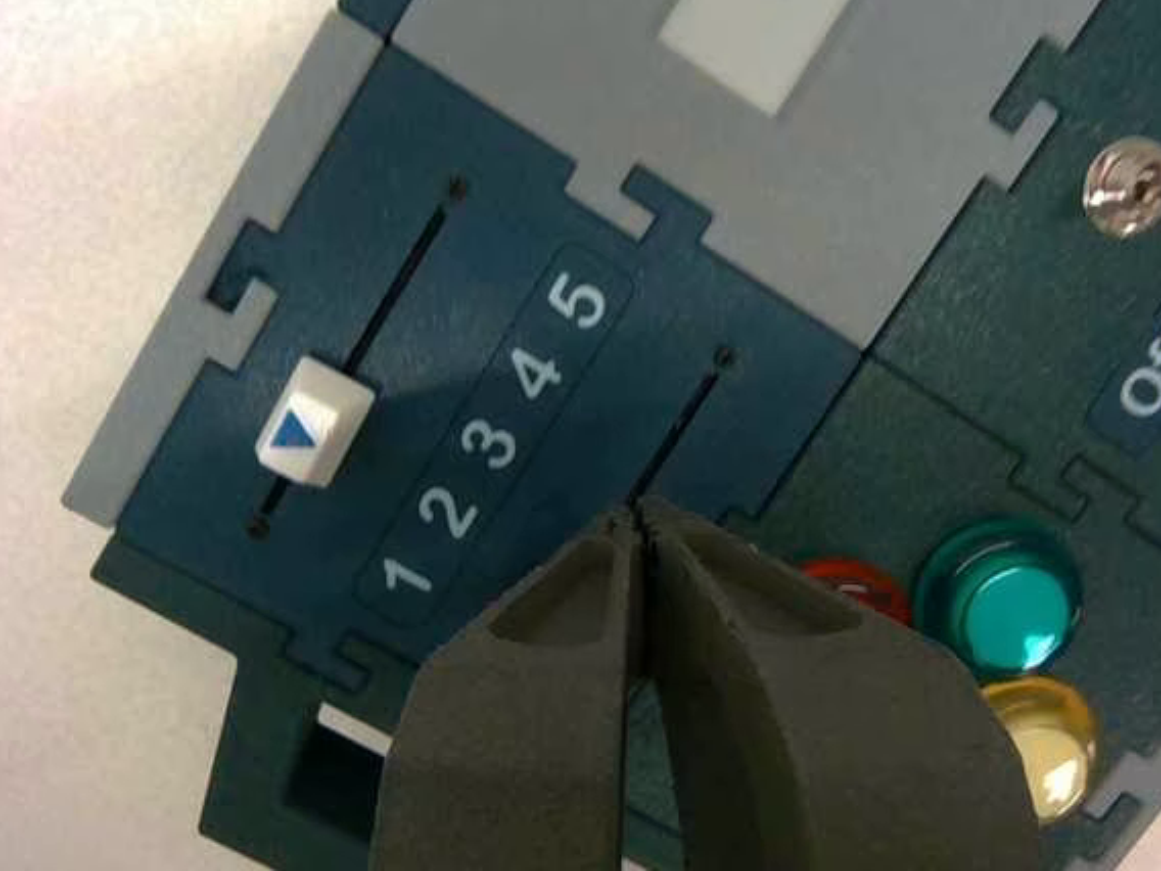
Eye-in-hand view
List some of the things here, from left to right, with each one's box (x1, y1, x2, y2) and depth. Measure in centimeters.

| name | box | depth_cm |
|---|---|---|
| green push button | [916, 519, 1081, 677] | 16.2 |
| yellow push button | [983, 677, 1098, 824] | 17.0 |

